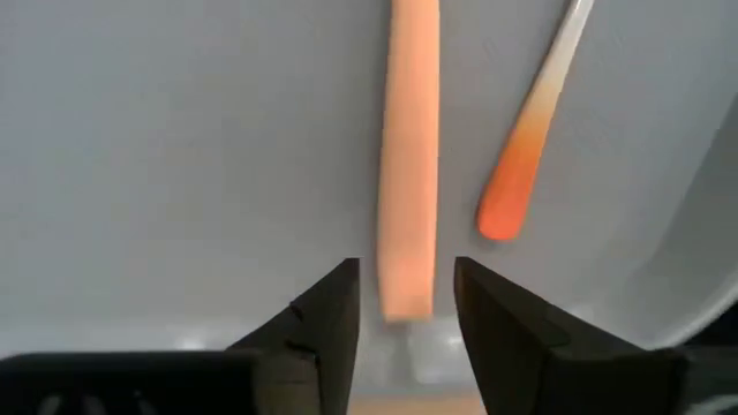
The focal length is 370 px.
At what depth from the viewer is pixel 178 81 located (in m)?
0.106

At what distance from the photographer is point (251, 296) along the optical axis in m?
0.149

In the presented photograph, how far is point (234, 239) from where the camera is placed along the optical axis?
0.442 feet

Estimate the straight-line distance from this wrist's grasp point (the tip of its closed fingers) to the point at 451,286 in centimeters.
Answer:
5.3

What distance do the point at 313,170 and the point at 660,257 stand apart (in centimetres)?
14.4

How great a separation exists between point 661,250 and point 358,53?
0.143 metres

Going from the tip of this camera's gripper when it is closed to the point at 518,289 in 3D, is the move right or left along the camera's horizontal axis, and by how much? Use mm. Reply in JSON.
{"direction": "right", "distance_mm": 21}

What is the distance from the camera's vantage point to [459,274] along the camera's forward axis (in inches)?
3.92

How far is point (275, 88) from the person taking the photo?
0.363 feet

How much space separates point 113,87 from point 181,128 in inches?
0.77

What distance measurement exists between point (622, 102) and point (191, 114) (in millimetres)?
139

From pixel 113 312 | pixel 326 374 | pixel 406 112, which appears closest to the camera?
pixel 326 374

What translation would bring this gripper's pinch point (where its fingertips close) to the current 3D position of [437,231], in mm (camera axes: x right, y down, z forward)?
(13, -10, 35)

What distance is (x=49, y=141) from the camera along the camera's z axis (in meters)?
0.108

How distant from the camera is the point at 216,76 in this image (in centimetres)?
10.7

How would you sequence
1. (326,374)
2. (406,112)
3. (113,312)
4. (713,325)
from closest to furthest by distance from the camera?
1. (326,374)
2. (406,112)
3. (113,312)
4. (713,325)

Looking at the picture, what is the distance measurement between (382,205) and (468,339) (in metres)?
0.048

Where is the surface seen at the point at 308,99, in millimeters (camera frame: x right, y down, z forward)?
(-20, -33, 113)

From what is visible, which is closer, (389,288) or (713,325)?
(389,288)

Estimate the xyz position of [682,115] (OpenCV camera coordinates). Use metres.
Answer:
(0.106, -0.032, 0.128)

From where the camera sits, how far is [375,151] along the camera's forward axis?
124mm

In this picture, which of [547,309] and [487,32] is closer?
[547,309]

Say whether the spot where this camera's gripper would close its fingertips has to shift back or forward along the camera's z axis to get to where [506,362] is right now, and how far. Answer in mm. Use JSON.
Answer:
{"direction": "back", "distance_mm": 37}

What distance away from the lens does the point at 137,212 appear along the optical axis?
0.124 m

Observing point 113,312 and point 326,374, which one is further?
point 113,312

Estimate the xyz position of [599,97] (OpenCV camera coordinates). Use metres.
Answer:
(0.075, -0.037, 0.124)

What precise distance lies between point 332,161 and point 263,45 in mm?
40
